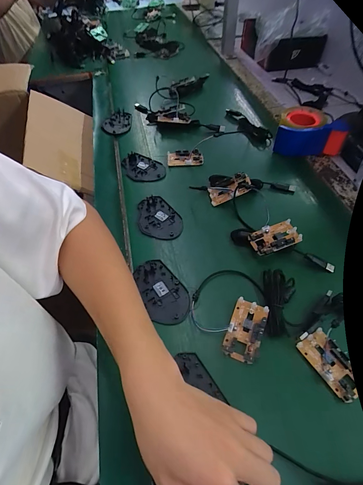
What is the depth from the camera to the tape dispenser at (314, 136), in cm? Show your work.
Opposite edges: (274, 143), (351, 130)
Actual size across the view ~ 17.9 cm
Size in pixels = sqrt((351 - 274)**2 + (143 - 130)**2) = 78 px
Focal length ~ 270 px
Depth = focal length * actual size / size in pixels = 270 * 17.9 / 78 = 62.0 cm
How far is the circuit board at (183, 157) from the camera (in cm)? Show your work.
Opposite edges: (167, 159), (203, 157)
Actual size across the view ~ 8.1 cm
Size in pixels = sqrt((203 - 167)**2 + (159 - 157)**2) = 36 px
Depth = focal length * actual size / size in pixels = 270 * 8.1 / 36 = 60.8 cm
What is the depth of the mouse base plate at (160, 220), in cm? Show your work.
Opposite edges: (137, 219), (182, 219)
Actual size across the view ~ 8.2 cm
Size in pixels = 182 - 137 = 45 px
Depth = focal length * actual size / size in pixels = 270 * 8.2 / 45 = 49.2 cm
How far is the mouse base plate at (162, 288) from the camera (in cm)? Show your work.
Opposite edges: (149, 260), (177, 324)
Actual size across the view ~ 10.5 cm
Size in pixels = sqrt((177 - 149)**2 + (324 - 260)**2) = 70 px
Depth = focal length * actual size / size in pixels = 270 * 10.5 / 70 = 40.5 cm
